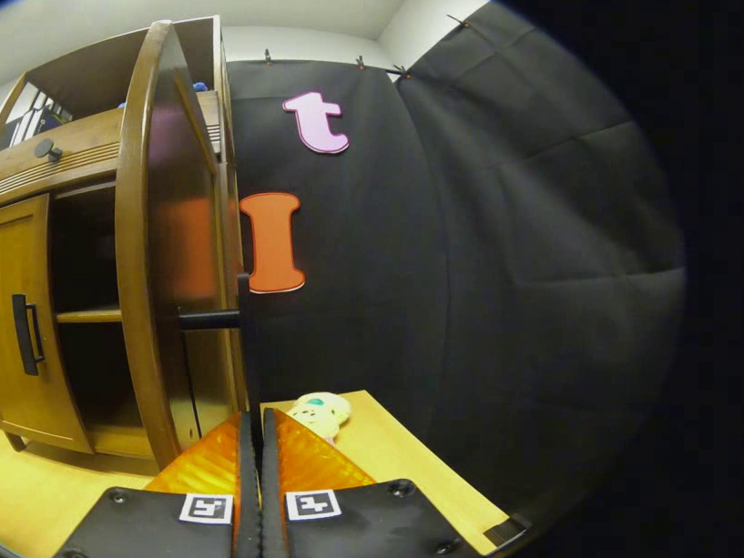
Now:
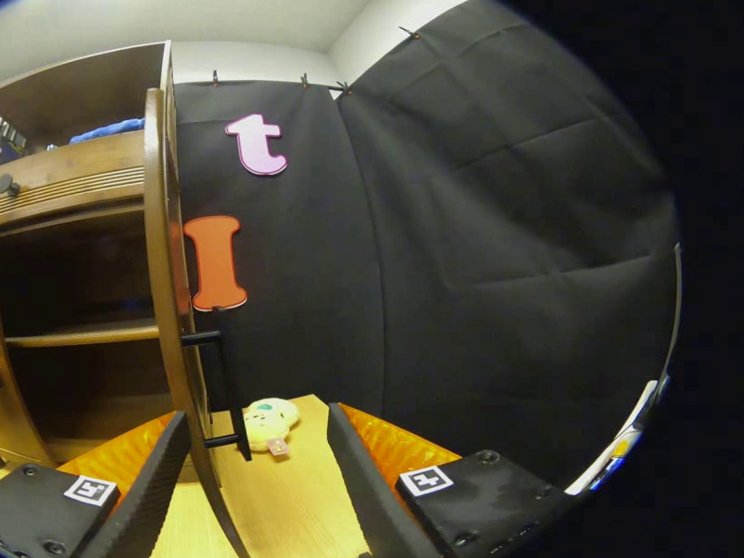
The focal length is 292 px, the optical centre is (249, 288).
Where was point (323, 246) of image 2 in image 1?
[388, 231]
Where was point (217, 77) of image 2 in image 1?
[269, 56]
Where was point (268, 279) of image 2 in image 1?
[327, 262]
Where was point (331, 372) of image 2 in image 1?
[387, 368]
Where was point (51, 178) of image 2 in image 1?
[95, 142]
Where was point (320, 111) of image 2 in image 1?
[379, 93]
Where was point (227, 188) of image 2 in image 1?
[287, 165]
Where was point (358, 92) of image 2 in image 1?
[417, 76]
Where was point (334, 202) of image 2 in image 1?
[399, 185]
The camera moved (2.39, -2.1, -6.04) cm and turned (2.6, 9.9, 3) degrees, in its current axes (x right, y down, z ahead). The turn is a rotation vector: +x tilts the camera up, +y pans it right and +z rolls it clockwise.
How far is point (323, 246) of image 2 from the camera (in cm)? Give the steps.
Match in image 1: (388, 231)
Lens distortion: too large to triangulate
Estimated depth ≈ 98.9 cm
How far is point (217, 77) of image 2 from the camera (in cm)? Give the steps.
Match in image 1: (269, 56)
Lens distortion: too large to triangulate
Estimated depth ≈ 104.5 cm
